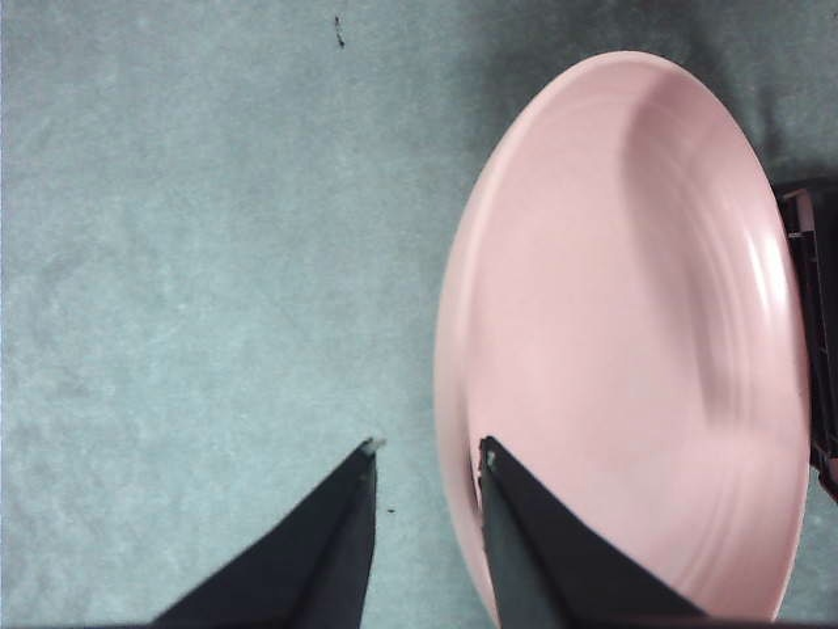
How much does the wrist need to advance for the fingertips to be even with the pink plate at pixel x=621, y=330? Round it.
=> ~3 inches.
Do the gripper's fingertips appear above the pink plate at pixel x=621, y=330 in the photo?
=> No.
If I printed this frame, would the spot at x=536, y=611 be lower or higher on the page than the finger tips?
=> Lower.
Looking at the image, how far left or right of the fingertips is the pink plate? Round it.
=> Right by 3 inches.
